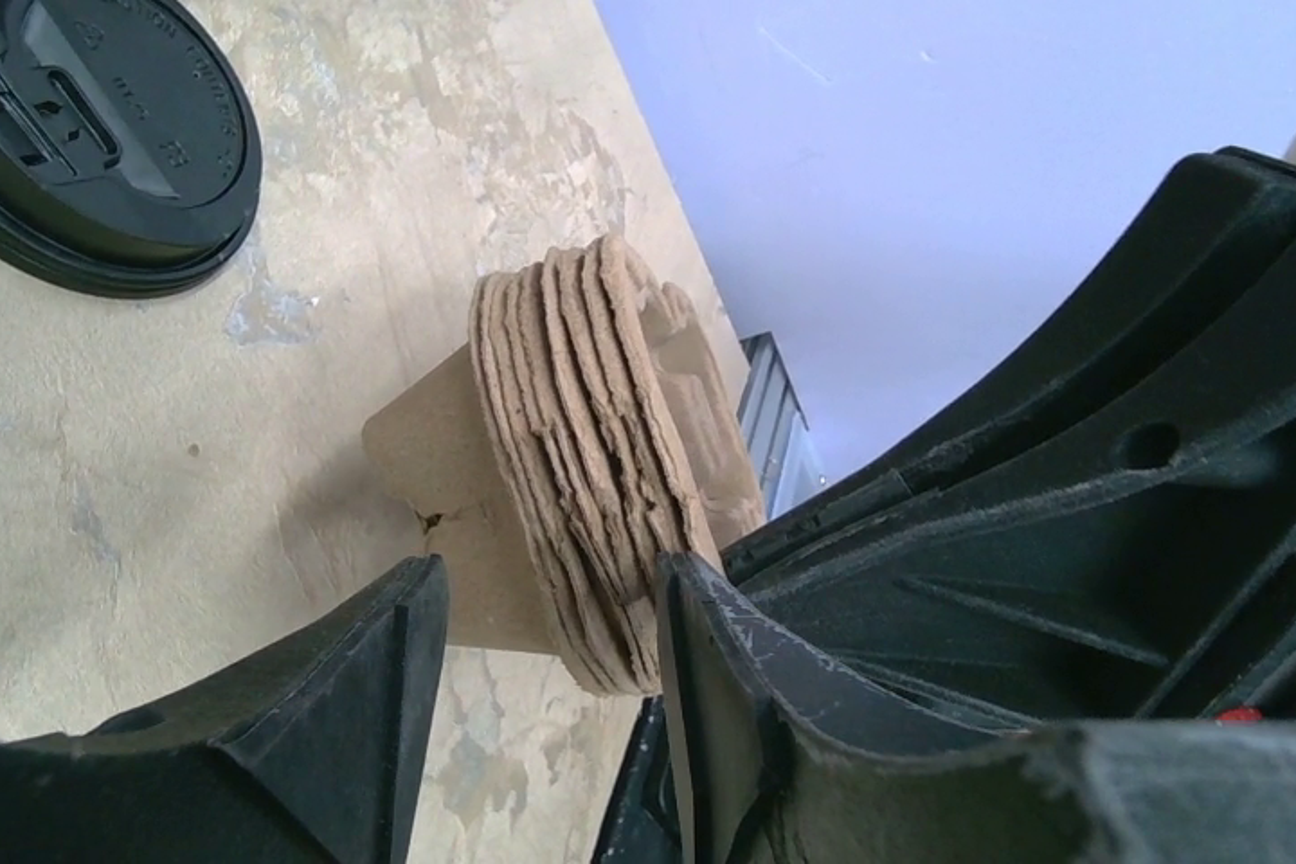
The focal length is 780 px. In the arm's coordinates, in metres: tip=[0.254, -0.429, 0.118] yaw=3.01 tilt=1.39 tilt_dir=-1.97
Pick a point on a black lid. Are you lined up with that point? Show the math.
Black lid: pixel (58, 112)
Spot straight below the gripper: (226, 625)
Error right in the image ≈ -0.078 m
Error up in the image ≈ 0.102 m
Image right, in the arm's axes = (cos(yaw), sin(yaw)) = (cos(3.01), sin(3.01)) = (-0.991, 0.131)
Image up, in the arm's axes = (-sin(yaw), cos(yaw)) = (-0.131, -0.991)
Move = error right · image right + error up · image up = -0.078 · (-0.991, 0.131) + 0.102 · (-0.131, -0.991) = (0.064, -0.111) m
New position = tip + move = (0.254, -0.429) + (0.064, -0.111) = (0.318, -0.540) m
Length of the move = √(0.064² + (-0.111)²) = 0.128 m
Lined up (within 0.02 m)? 0.128 ≥ 0.02, so no
